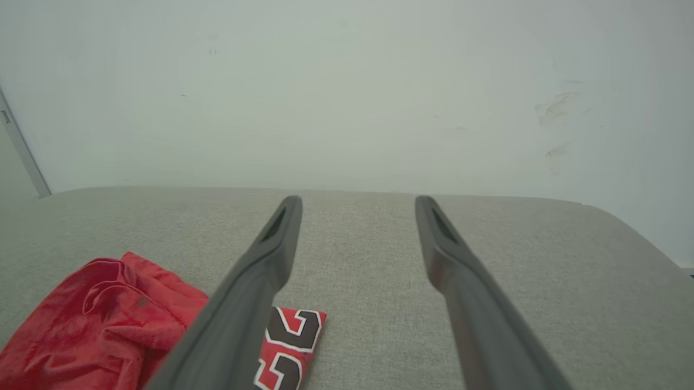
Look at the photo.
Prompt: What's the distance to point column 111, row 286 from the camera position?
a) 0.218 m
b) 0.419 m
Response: a

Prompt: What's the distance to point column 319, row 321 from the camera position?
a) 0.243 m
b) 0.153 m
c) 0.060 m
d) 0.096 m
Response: a

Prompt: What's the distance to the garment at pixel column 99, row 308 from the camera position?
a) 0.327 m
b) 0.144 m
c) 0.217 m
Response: c

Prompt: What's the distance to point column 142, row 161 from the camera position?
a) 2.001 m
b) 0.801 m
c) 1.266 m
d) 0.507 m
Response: b

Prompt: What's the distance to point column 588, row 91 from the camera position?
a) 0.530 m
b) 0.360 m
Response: a

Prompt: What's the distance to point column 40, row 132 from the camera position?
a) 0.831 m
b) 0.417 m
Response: a

